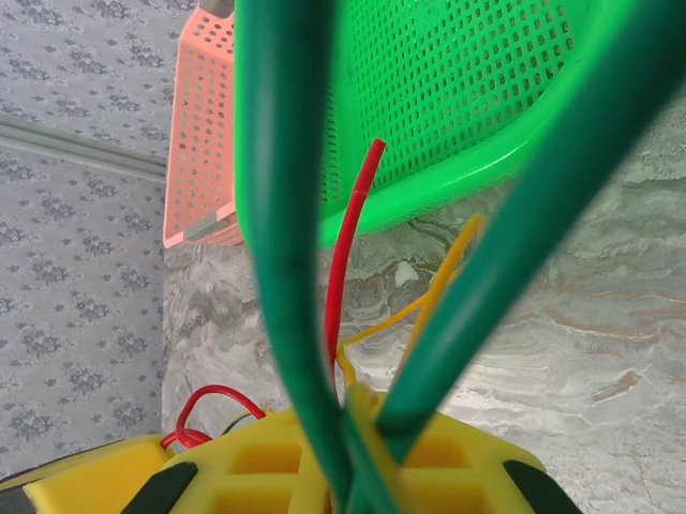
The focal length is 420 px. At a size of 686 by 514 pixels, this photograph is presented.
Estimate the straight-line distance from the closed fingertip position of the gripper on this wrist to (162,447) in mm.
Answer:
96

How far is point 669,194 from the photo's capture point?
19.2 cm

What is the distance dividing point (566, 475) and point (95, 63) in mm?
744

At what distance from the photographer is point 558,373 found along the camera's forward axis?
219mm

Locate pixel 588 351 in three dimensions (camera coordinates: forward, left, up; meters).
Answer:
(0.210, -0.123, -0.048)

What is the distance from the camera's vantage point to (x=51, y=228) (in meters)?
0.699

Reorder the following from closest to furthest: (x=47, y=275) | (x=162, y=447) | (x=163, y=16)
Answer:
(x=162, y=447) → (x=163, y=16) → (x=47, y=275)

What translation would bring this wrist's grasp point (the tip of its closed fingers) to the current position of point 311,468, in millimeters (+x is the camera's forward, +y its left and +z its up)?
(-31, 6, 4)

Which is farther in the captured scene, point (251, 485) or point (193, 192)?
point (193, 192)

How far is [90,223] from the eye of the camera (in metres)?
0.741

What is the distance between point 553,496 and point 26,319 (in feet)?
2.543

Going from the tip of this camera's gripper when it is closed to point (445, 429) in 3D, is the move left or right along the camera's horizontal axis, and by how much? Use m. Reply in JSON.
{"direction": "right", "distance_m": 0.017}

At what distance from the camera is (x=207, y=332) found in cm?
55.6

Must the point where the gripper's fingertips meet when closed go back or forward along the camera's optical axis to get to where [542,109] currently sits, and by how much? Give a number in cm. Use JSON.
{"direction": "forward", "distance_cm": 5.0}

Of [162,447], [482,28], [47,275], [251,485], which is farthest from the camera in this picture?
[47,275]

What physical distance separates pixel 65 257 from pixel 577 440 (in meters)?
0.767

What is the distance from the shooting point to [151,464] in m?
0.146

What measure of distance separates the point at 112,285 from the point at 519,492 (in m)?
0.800

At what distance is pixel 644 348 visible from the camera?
19.2cm

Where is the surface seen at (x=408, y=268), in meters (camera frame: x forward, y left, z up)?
(0.307, -0.047, -0.008)

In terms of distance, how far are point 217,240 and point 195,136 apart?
0.480 feet

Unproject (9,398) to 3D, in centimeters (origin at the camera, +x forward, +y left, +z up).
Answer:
(58.8, 47.6, -20.1)

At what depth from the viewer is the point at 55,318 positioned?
2.155 feet

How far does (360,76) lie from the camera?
36.8 cm

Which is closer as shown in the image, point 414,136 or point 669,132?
point 669,132

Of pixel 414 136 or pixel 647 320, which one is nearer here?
pixel 647 320

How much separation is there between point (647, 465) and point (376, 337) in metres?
0.179
